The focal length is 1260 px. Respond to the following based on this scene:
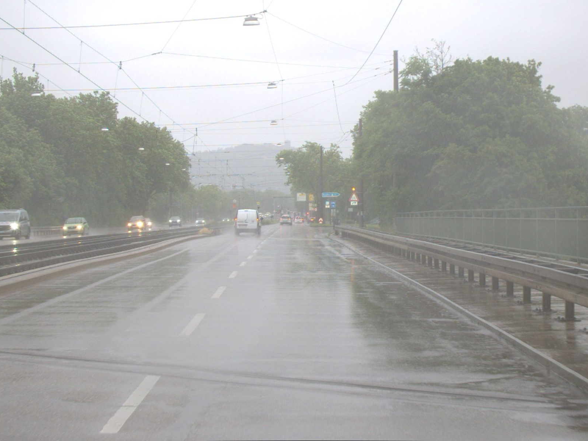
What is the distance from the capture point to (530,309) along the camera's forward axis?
1748 centimetres

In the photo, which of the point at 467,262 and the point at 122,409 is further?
the point at 467,262

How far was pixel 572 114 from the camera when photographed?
234 ft

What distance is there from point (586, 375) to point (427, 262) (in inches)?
834

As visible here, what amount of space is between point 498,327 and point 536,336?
43.9 inches

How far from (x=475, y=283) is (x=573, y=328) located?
27.8 ft

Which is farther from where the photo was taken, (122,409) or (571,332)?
(571,332)

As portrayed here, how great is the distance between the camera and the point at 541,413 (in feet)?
30.9

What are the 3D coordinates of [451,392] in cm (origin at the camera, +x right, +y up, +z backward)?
(132, -143, -1053)

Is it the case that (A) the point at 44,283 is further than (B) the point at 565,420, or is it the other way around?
(A) the point at 44,283

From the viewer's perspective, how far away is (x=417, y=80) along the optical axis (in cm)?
7664

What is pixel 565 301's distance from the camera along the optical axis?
14.0 metres

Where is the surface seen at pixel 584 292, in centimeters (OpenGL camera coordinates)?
(308, -76, -1336)

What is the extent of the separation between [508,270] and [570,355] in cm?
613

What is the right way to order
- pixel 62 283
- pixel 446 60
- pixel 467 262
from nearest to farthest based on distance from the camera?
pixel 467 262 → pixel 62 283 → pixel 446 60

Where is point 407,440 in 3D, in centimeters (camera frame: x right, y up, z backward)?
(75, -144, -828)

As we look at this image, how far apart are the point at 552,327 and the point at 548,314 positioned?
128cm

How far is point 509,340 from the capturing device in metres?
14.3

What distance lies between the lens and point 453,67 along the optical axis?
254 ft

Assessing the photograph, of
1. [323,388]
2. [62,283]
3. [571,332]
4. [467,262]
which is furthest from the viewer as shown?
[62,283]

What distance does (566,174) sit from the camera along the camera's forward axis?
2750 inches

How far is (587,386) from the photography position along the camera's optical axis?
10.5 meters

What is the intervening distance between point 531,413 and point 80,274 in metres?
18.2
